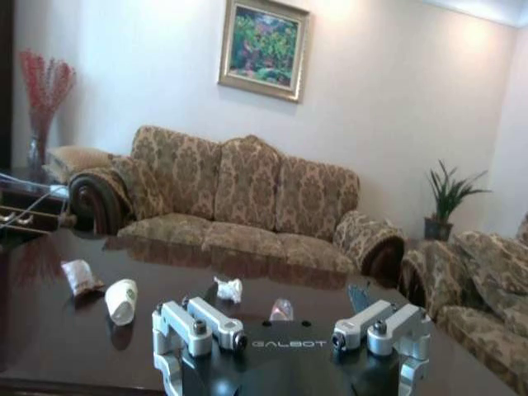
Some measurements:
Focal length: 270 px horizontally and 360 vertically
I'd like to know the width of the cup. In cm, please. 8.3
